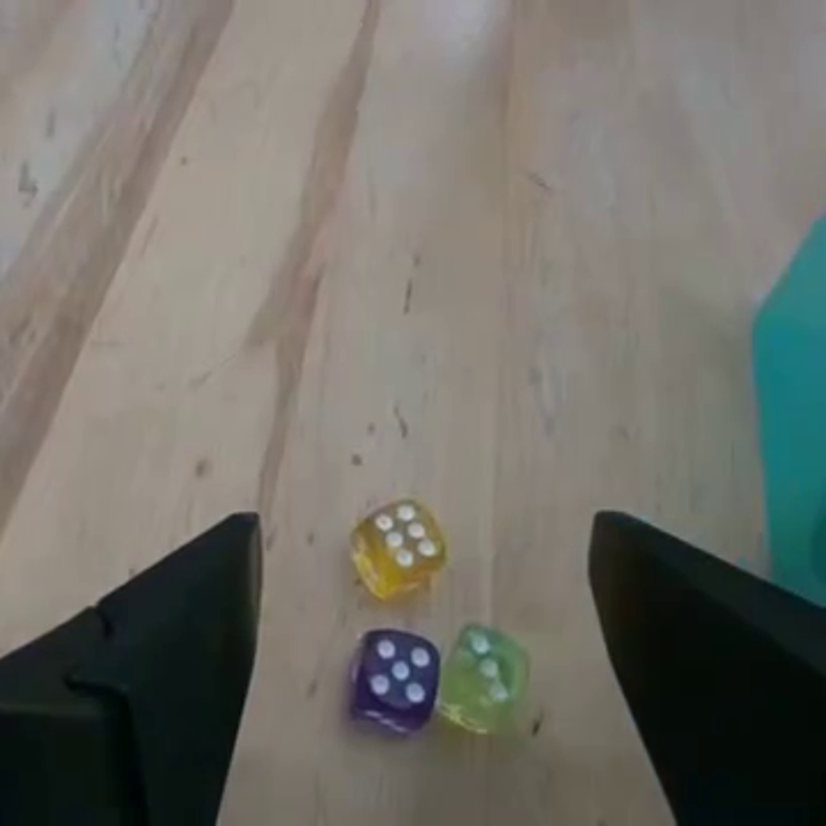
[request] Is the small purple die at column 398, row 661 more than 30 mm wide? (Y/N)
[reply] N
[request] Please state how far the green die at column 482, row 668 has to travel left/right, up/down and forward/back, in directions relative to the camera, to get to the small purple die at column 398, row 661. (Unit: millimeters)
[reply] 15 left, 4 up, 8 back
